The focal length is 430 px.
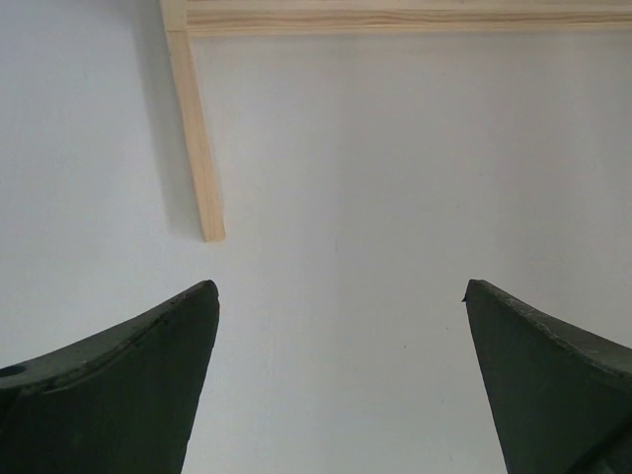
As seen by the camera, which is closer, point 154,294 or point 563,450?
point 563,450

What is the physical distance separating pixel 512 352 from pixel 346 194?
20.6cm

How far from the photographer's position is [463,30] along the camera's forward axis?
33.4cm

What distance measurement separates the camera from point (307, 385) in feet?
0.936

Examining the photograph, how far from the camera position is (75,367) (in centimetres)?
7.8

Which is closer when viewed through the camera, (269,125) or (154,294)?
(154,294)

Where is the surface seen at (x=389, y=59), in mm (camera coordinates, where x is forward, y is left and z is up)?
(317, -56, 134)

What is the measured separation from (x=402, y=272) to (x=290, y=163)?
0.368 ft

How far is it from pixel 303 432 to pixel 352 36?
0.281 metres

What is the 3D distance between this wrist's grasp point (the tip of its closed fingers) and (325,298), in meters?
0.145

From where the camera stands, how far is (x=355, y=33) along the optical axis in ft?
1.017

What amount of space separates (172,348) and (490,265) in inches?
11.05

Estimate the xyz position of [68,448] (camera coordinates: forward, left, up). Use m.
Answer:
(0.072, 0.041, -0.035)

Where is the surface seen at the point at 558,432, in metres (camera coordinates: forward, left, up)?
(0.082, -0.049, -0.040)

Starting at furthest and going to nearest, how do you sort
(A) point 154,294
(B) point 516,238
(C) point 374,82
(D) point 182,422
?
(B) point 516,238, (C) point 374,82, (A) point 154,294, (D) point 182,422

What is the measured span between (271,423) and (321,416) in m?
0.034

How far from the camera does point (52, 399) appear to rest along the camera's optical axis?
0.224 feet

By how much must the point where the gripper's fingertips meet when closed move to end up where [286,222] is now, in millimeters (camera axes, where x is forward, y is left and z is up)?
(139, 29, 28)

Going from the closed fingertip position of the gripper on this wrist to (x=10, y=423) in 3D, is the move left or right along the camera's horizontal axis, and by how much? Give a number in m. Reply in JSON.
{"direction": "left", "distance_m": 0.051}

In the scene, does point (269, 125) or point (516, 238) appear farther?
point (516, 238)

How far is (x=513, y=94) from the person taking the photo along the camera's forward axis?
0.347m

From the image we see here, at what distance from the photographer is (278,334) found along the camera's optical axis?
282 millimetres

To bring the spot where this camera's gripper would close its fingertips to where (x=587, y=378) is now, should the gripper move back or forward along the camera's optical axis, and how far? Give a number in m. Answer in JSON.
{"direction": "back", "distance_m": 0.077}

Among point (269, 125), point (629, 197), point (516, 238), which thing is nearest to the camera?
point (269, 125)

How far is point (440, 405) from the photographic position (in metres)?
0.311

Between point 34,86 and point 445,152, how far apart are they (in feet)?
0.896

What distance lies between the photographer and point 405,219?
1.024 feet
